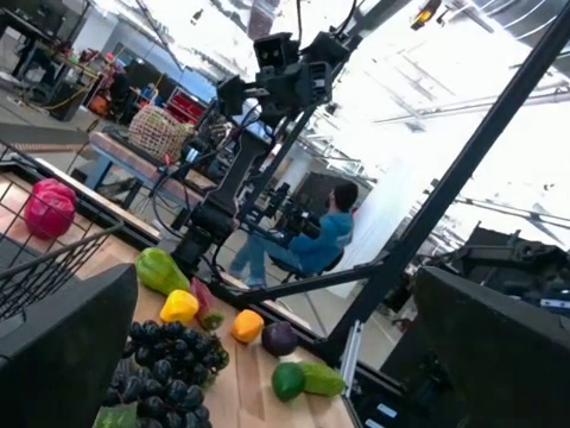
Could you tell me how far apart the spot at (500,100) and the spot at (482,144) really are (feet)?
about 0.3 ft

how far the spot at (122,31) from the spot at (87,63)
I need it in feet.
about 1.9 ft

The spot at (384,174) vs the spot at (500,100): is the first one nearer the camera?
no

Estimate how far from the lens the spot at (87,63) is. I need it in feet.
about 14.2 ft

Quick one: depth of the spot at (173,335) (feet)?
about 1.4 ft

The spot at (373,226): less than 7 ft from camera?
no

